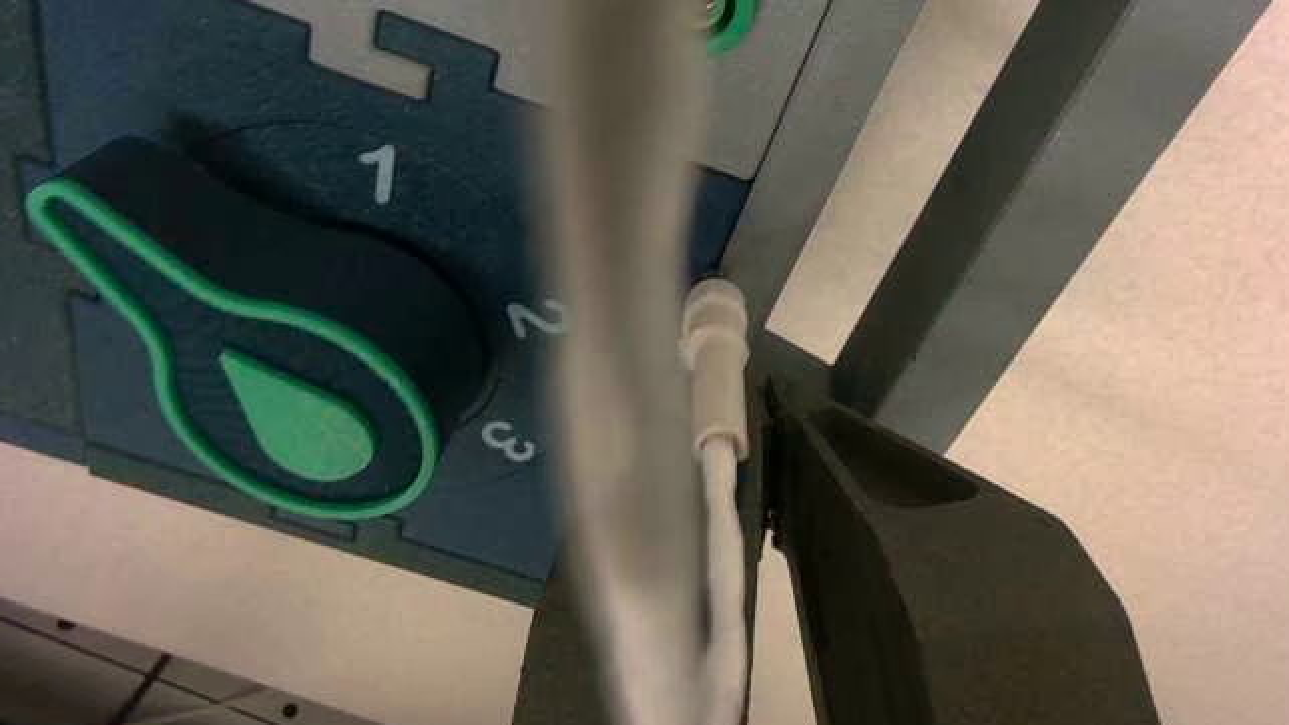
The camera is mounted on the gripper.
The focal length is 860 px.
Do you know how wide the green-rimmed knob near (312, 338) is? Answer in a sentence. Answer: My estimate is 0.038 m.
Depth to the green-rimmed knob near (312, 338), please. Tell me briefly. Answer: 0.117 m from the camera.
